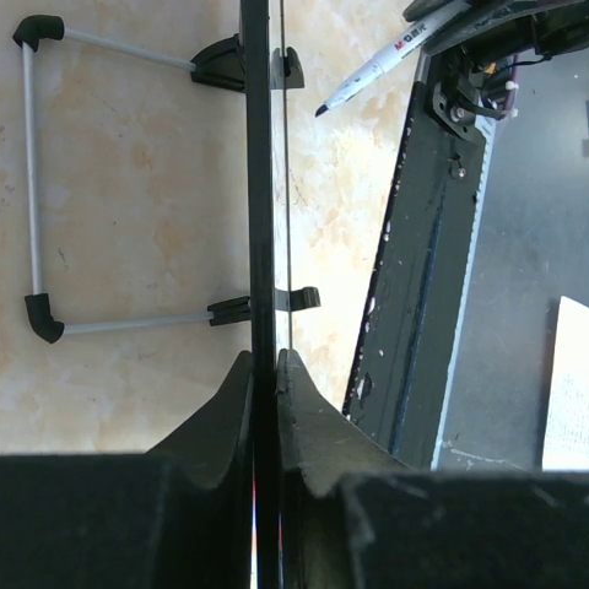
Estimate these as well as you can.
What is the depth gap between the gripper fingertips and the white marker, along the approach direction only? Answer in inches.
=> 6.1 inches
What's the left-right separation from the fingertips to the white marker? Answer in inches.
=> 2.6 inches right
